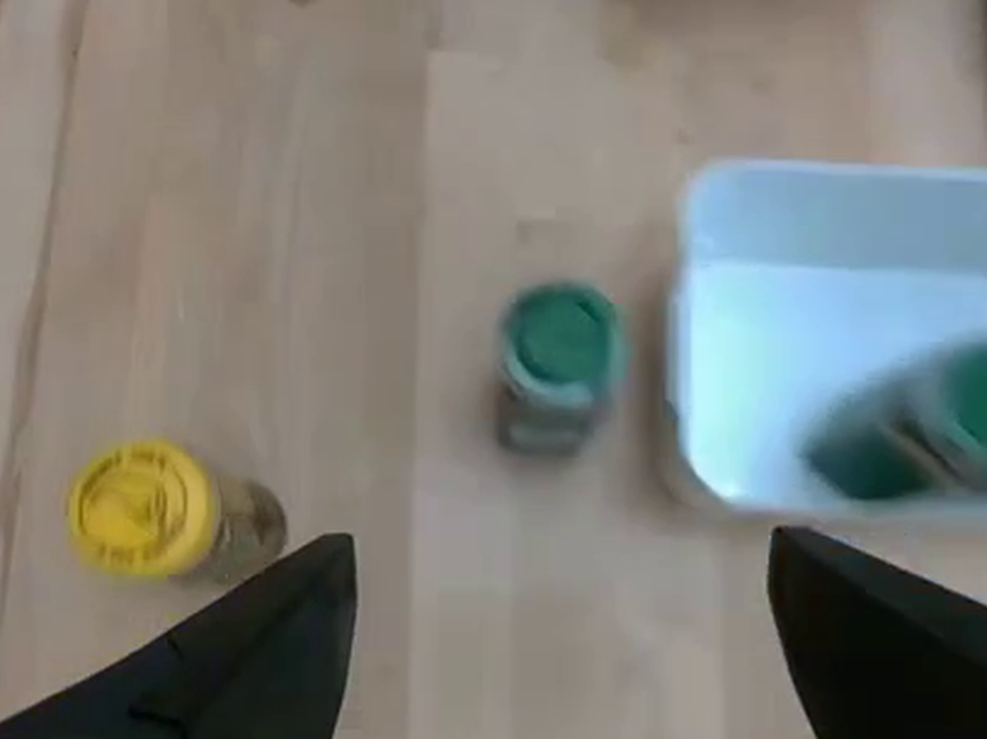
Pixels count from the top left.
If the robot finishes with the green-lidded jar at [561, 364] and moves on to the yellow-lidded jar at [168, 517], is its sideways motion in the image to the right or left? left
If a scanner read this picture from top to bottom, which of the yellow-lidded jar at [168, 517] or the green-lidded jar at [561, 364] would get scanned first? the green-lidded jar
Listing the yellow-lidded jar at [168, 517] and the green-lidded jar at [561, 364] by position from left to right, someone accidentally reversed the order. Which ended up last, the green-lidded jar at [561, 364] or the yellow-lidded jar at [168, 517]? the yellow-lidded jar
